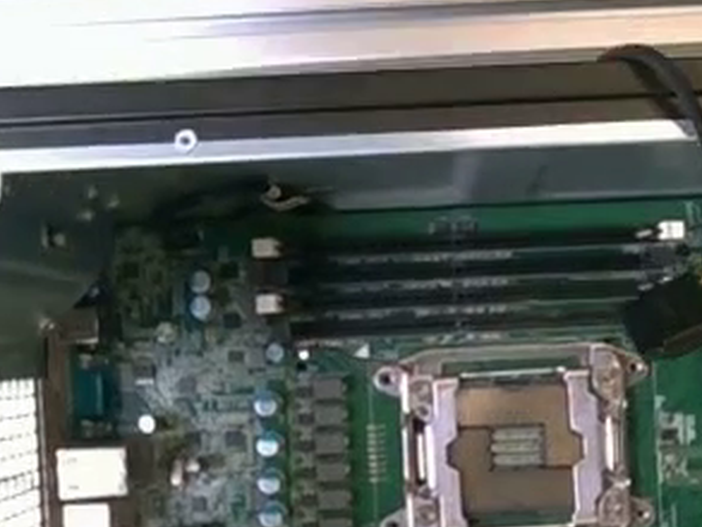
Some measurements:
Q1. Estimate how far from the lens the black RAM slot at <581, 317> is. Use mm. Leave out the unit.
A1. 358

